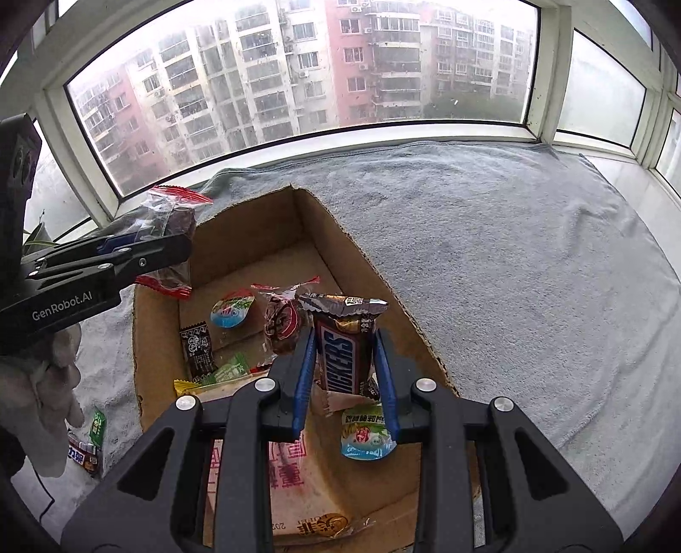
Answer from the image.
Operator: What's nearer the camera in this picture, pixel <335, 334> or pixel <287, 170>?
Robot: Pixel <335, 334>
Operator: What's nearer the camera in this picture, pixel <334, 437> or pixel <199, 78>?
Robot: Pixel <334, 437>
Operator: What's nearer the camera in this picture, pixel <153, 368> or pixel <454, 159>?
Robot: Pixel <153, 368>
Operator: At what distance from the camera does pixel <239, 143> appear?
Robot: Roughly 36.7cm
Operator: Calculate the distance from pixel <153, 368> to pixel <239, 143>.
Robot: Roughly 35.4cm
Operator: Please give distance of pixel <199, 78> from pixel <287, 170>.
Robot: Roughly 20.8cm
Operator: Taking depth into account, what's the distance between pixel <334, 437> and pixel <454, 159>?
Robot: Roughly 38.0cm
